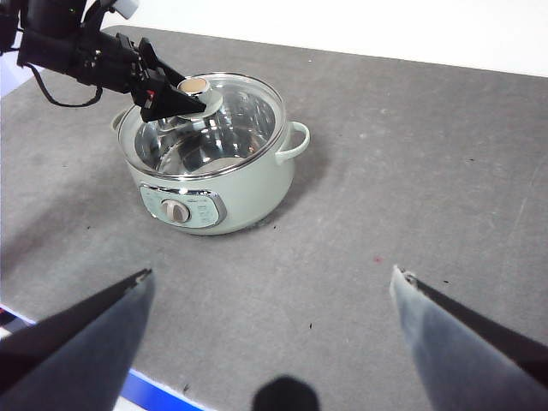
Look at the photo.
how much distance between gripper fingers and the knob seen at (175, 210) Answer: ~15.4in
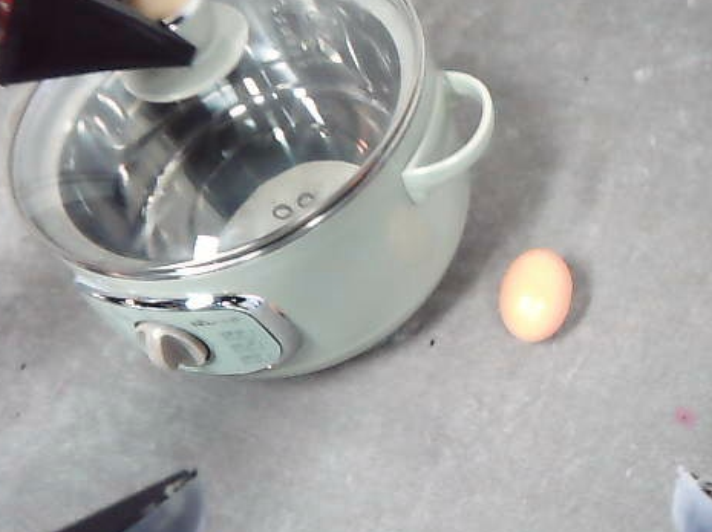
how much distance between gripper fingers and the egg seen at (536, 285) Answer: ~11.0in
